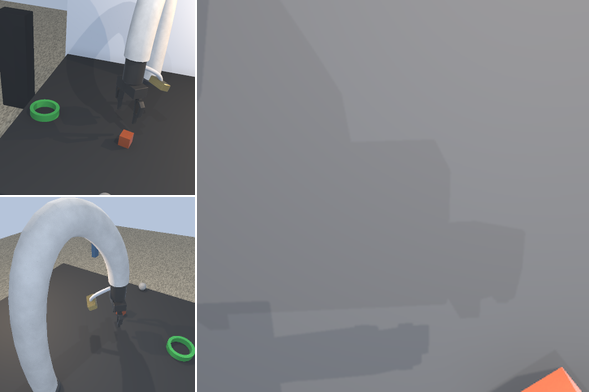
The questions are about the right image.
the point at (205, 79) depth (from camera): 13.2 cm.
